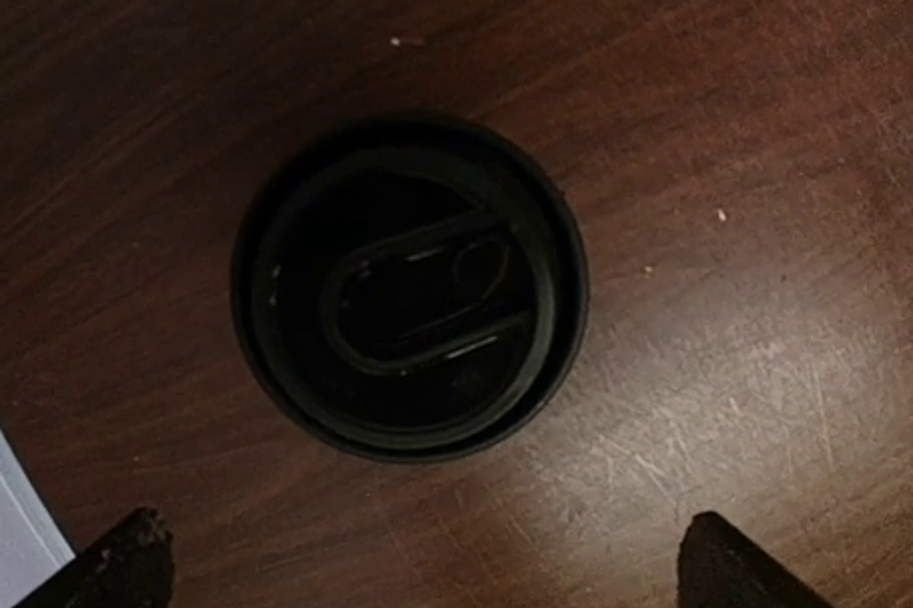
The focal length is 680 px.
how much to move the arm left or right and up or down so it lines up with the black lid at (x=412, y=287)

0.3 centimeters to the left / 0.7 centimeters up

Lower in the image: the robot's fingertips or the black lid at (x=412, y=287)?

the robot's fingertips

